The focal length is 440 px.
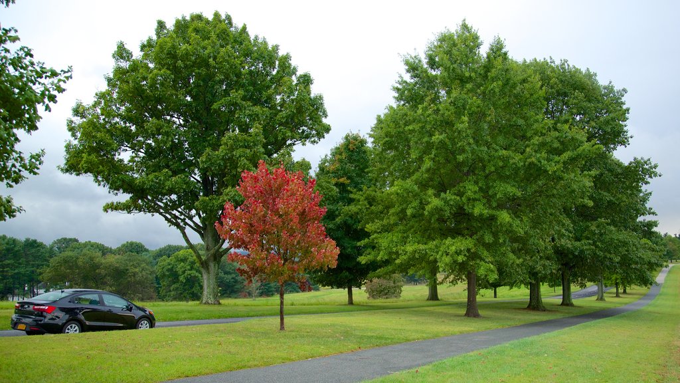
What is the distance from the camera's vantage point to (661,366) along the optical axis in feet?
36.9

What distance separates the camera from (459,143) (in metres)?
22.8

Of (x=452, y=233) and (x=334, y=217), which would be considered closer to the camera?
(x=452, y=233)

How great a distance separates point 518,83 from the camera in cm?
2555

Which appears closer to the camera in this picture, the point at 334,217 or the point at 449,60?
the point at 449,60

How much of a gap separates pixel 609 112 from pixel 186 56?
2975cm

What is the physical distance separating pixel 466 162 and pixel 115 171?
20.0 meters

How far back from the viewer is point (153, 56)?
2642 centimetres

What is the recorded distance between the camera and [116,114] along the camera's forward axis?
2641 cm

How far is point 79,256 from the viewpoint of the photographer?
7662cm

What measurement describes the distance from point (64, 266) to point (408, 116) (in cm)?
7253

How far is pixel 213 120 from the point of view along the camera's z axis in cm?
2788

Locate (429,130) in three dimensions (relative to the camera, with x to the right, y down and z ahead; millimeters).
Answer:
(5000, -3376, 24578)

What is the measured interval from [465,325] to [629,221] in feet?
66.3

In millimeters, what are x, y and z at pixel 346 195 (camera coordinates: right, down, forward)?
(573, 300, 36375)

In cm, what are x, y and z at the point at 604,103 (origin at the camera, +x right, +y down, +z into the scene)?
(1952, -649, 3262)

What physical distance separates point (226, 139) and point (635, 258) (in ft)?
89.3

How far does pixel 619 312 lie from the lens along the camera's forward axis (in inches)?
1374

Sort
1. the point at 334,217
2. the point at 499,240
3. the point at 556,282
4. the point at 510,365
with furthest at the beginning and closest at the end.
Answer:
the point at 556,282
the point at 334,217
the point at 499,240
the point at 510,365

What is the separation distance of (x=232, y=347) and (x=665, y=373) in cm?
1064

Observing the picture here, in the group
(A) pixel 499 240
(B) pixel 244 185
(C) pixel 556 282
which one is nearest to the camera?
(B) pixel 244 185

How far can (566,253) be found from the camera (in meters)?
32.7
